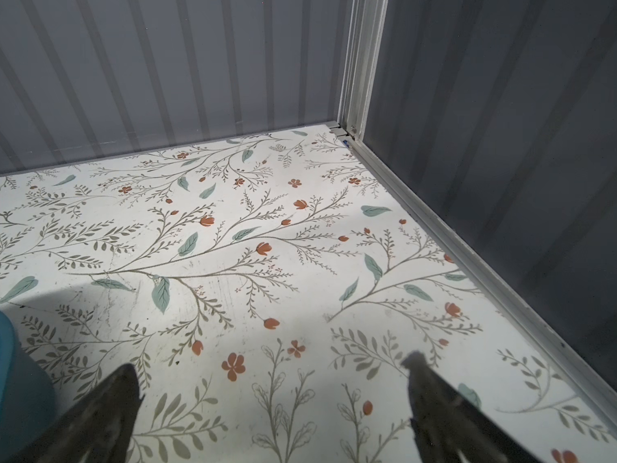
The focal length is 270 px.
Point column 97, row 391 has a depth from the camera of 0.073 meters.
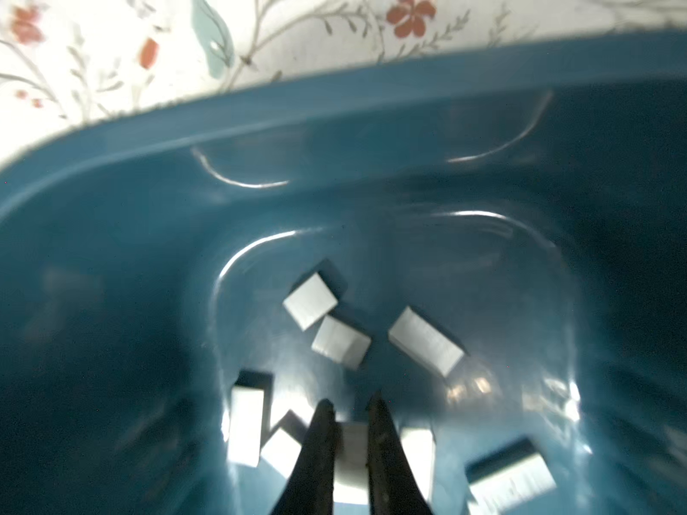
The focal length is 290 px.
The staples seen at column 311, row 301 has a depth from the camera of 0.101 meters.
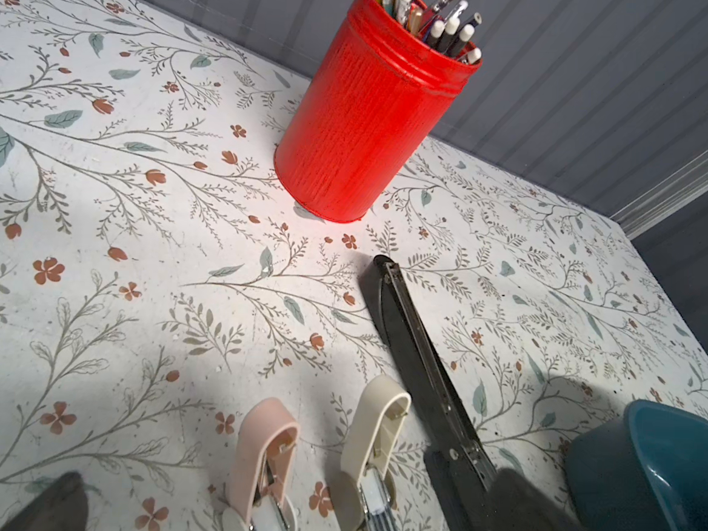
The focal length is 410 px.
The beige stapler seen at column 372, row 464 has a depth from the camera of 0.229 meters.
